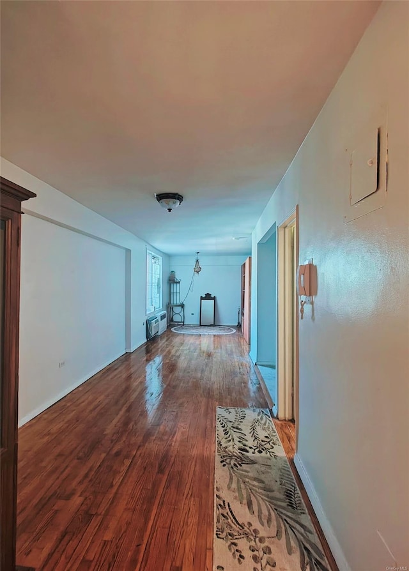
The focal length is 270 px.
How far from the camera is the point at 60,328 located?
130 inches

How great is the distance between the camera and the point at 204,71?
128cm

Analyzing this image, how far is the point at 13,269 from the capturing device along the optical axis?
48.6 inches

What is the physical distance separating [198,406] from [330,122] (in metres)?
2.95

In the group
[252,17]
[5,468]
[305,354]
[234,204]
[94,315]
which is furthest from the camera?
[94,315]

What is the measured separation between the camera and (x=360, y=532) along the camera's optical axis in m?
1.10

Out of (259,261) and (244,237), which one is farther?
(244,237)

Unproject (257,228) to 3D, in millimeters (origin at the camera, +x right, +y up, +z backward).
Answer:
(893, 957, -4500)

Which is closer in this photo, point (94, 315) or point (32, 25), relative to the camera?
point (32, 25)

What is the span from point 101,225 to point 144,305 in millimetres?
2788

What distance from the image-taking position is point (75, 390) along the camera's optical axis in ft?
11.7

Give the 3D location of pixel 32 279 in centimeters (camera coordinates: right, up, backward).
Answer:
(-179, 6, -280)

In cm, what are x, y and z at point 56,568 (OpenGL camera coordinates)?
(-72, -139, -132)

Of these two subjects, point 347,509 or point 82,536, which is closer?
point 347,509

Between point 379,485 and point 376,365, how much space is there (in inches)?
16.8

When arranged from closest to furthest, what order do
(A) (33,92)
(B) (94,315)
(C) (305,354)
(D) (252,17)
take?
(D) (252,17)
(A) (33,92)
(C) (305,354)
(B) (94,315)

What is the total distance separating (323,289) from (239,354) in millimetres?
4306

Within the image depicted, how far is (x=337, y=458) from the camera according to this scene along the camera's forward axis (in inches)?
52.7

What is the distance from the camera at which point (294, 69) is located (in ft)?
4.12

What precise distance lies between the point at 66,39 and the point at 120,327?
469cm

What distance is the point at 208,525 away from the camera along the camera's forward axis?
61.1 inches

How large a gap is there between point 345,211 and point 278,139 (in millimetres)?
922

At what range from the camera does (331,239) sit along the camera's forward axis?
4.74ft
